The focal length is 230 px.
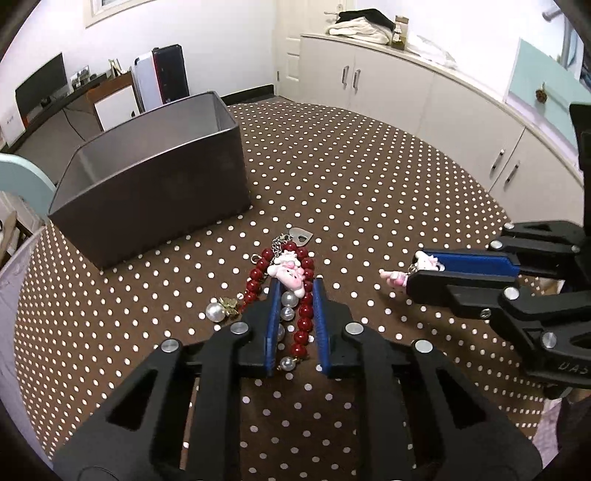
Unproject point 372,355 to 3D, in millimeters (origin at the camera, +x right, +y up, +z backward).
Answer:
(24, -40, -63)

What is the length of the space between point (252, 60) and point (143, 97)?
1193 millimetres

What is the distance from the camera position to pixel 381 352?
0.207ft

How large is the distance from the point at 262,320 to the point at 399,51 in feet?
3.56

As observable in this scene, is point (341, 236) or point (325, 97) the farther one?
point (325, 97)

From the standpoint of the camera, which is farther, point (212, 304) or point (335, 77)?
point (335, 77)

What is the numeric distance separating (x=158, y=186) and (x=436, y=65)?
100.8 cm

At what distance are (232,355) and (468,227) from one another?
20.6cm

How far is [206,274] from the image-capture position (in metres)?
0.13

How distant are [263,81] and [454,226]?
7.896 feet

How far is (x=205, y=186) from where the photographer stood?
5.17 inches

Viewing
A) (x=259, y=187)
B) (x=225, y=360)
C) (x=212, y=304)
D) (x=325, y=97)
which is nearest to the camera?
(x=225, y=360)

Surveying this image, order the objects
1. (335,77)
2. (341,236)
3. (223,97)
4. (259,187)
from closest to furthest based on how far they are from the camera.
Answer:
1. (341,236)
2. (259,187)
3. (335,77)
4. (223,97)

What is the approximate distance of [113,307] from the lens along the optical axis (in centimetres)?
11.0

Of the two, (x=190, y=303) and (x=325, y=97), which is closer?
(x=190, y=303)

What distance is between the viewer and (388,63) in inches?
26.57

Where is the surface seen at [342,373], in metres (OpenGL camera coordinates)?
(0.015, -0.049, -0.065)

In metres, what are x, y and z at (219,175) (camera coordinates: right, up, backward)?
(-0.047, 0.033, -0.131)

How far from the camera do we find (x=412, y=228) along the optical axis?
16.0cm

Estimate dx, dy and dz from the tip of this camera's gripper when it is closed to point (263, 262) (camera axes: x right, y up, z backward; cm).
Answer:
(-1.9, 1.5, -0.2)

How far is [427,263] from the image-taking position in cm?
9.4

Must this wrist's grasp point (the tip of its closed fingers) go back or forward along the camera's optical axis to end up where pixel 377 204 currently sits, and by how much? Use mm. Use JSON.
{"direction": "forward", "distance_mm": 43}

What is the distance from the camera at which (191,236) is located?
0.15 meters

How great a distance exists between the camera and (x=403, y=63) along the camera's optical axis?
0.62m

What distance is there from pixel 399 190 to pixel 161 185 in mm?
183

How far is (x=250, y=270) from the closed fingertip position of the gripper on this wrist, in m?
0.03

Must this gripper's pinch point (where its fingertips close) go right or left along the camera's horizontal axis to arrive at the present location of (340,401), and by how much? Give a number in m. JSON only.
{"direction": "right", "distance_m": 0.022}
